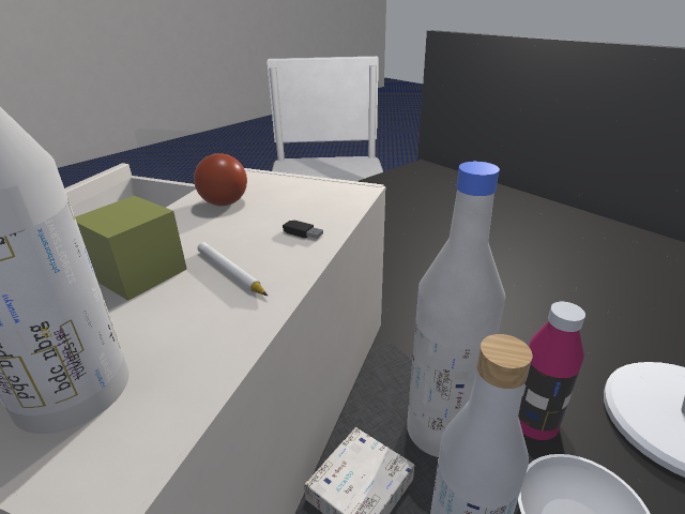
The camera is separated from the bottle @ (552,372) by 440mm.
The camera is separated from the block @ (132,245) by 344mm.
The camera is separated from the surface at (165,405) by 266mm.
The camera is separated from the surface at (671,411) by 495mm.
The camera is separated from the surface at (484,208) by 350mm.
